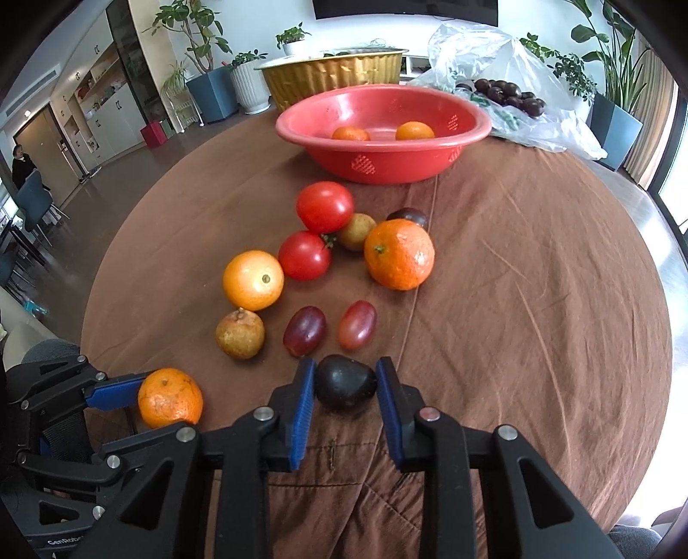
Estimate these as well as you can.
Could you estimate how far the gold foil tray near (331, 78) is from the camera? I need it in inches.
about 9.8 inches
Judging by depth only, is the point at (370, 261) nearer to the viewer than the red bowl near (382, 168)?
yes
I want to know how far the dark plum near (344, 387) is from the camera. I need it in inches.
about 4.3 inches
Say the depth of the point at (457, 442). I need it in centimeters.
about 6.3 centimeters
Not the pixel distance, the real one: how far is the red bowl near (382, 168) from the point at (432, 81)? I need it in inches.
about 9.4 inches
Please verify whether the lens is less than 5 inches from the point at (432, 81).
no
